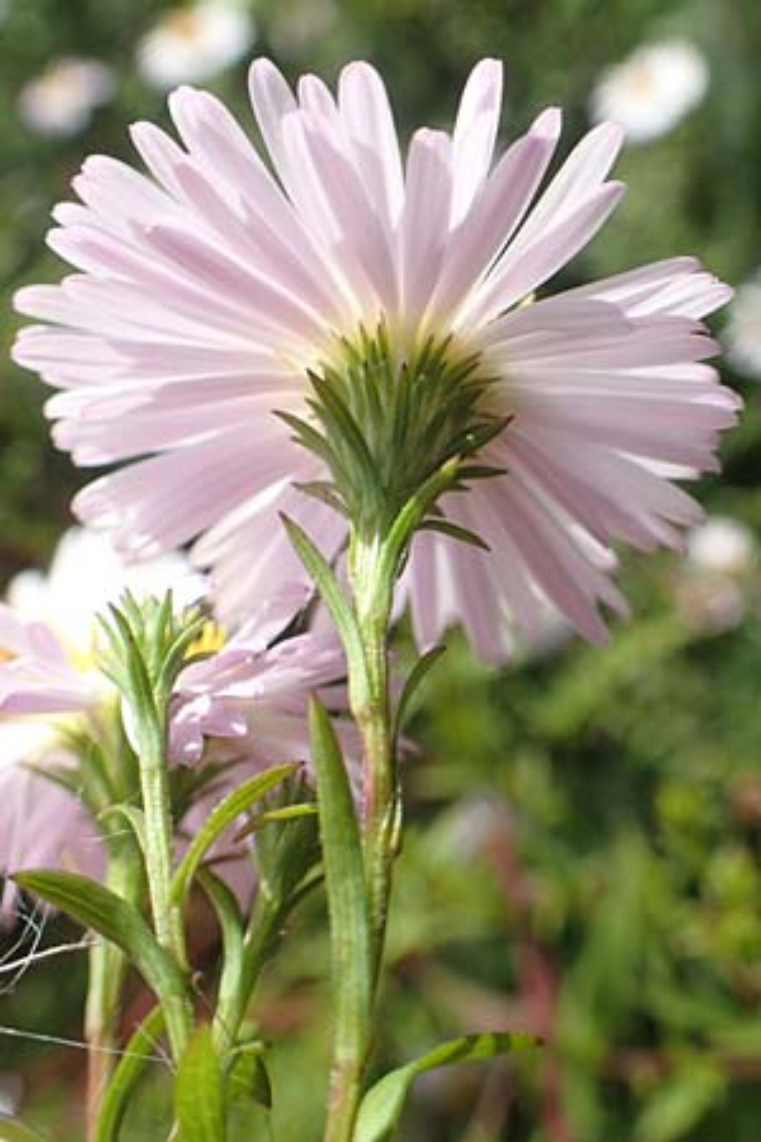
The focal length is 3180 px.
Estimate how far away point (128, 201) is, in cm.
15.5
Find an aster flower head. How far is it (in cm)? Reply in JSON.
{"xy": [376, 351], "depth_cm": 16.4}
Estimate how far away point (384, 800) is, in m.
0.144
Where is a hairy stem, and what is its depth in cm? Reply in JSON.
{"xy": [163, 874], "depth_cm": 14.2}
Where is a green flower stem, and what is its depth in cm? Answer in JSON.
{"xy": [376, 732], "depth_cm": 14.5}
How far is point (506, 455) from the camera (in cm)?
17.2
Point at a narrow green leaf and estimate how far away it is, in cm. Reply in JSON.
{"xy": [343, 884], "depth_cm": 14.0}
